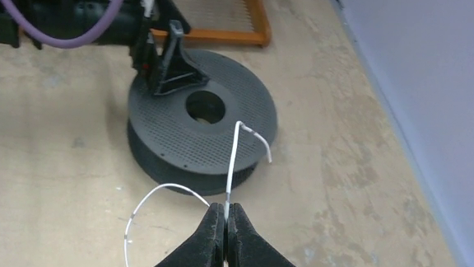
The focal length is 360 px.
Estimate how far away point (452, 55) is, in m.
0.56
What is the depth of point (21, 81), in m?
0.49
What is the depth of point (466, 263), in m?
0.55
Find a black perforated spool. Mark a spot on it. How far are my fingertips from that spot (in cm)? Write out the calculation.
Where the fingertips would meet: pixel (225, 210), depth ≈ 15.0 cm
Black perforated spool: pixel (180, 122), depth ≈ 44.8 cm
Ahead = object depth - fingertip depth = 44.8 - 15.0 = 29.8 cm
Right of the fingertips ≈ -6.0 cm
Down from the fingertips ≈ -8.0 cm
Distance = √(ahead² + right² + down²) = √(29.8² + (-6.0)² + (-8.0)²) = 31.4 cm
